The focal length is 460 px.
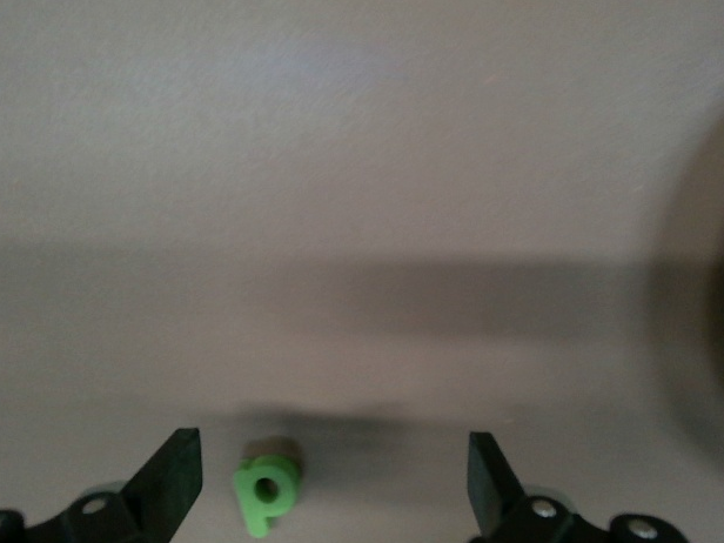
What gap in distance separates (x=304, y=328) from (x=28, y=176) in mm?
121

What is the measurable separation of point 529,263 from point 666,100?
2.90 inches

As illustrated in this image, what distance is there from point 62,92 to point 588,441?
0.797 ft

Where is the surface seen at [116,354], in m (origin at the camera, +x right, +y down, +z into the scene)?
(-0.100, 0.034, 0.185)

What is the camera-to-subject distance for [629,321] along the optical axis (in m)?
0.170

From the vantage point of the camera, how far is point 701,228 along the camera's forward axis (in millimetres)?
162

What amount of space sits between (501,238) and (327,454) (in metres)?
0.112

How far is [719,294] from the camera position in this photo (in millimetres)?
165

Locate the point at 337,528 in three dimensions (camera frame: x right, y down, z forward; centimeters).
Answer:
(-1.0, 11.0, 19.3)

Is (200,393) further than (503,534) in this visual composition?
Yes

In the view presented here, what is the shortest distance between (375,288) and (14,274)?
0.144m

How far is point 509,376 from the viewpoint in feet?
0.582

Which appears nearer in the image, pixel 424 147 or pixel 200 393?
pixel 424 147

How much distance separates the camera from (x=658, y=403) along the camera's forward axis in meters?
0.174

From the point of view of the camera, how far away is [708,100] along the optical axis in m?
0.157

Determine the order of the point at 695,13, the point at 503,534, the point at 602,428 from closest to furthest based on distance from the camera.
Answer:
the point at 503,534 < the point at 695,13 < the point at 602,428

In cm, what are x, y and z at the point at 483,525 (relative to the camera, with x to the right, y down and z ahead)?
(3.5, 7.2, 12.7)

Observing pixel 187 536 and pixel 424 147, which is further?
pixel 187 536

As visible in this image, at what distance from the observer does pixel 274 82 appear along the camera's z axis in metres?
0.164

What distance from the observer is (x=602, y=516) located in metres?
0.185

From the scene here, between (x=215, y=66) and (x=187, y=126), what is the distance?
0.024 metres

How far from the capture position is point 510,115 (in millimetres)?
162

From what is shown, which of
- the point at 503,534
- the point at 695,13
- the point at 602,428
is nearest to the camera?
the point at 503,534
